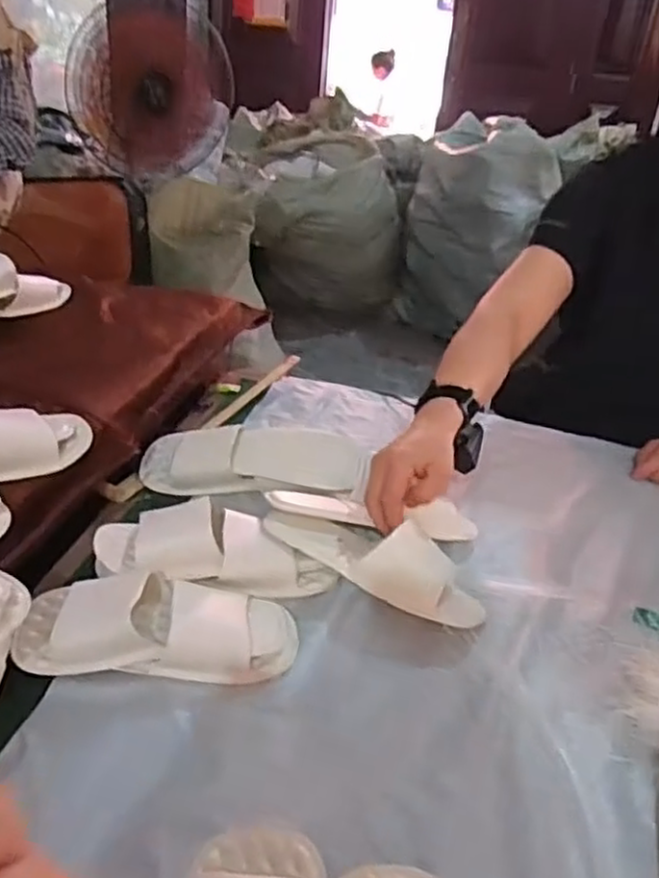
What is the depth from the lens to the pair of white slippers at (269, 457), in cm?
87.0
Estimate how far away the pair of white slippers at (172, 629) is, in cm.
63.1
